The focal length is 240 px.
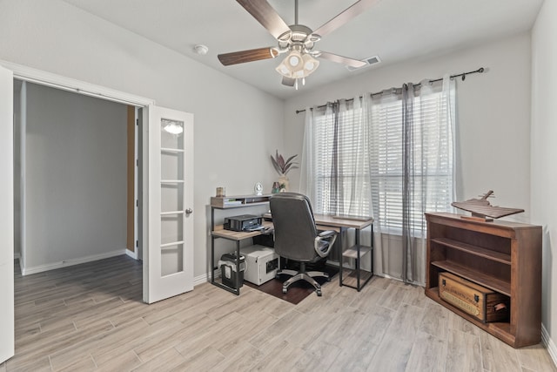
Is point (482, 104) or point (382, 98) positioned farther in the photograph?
point (382, 98)

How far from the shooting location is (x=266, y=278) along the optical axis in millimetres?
3045

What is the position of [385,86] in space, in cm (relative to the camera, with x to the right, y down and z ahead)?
(140, -129, 316)

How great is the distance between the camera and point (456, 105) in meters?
2.67

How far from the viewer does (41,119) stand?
3.43 metres

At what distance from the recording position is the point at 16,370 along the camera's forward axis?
1604 mm

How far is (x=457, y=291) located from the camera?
7.54 feet

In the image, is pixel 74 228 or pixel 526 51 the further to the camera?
pixel 74 228

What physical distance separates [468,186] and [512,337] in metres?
1.42

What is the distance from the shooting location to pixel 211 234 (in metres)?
3.00

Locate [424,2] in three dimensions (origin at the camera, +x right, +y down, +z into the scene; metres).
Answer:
(1.18, -1.49, 1.98)

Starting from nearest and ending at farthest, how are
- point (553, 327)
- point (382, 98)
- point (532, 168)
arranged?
point (553, 327)
point (532, 168)
point (382, 98)

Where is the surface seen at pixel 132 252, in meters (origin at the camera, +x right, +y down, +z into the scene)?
(-2.48, 1.12, 4.14)

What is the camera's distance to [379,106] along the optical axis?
3189 mm

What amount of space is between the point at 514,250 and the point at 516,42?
2031mm

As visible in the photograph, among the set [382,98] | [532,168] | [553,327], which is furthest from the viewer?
[382,98]

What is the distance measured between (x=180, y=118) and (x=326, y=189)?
2.23 metres

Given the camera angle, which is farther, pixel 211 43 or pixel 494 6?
pixel 211 43

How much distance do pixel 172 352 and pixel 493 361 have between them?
229cm

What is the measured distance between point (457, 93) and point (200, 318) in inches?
139

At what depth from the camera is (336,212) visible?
140 inches

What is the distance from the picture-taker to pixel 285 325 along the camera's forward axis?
2.15 metres

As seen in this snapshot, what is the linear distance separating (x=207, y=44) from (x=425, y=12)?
2.10 meters
